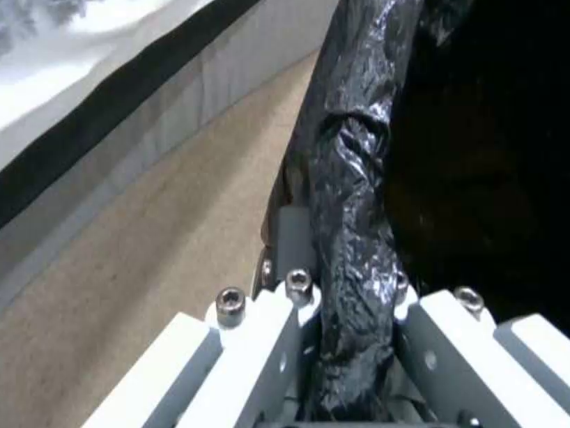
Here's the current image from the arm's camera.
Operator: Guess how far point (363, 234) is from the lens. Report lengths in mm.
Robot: 98
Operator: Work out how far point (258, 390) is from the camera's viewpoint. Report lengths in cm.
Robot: 7.1
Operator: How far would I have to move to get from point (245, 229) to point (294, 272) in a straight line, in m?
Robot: 0.515
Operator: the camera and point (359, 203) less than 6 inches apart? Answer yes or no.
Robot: Yes
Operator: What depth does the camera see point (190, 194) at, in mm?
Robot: 633
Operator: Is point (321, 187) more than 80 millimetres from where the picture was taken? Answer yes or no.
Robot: Yes
